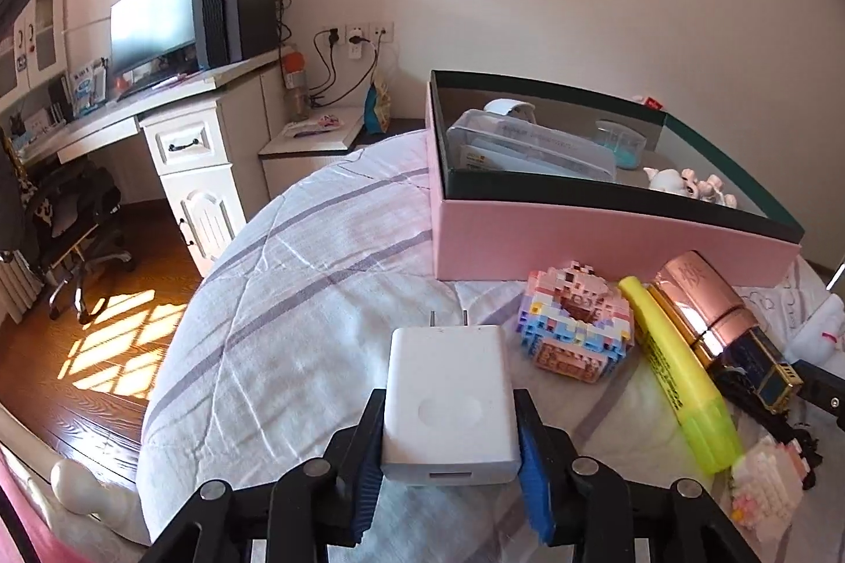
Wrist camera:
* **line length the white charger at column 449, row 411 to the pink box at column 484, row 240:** 0.087 m
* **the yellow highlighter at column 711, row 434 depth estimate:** 0.109 m
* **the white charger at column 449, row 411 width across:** 0.038 m
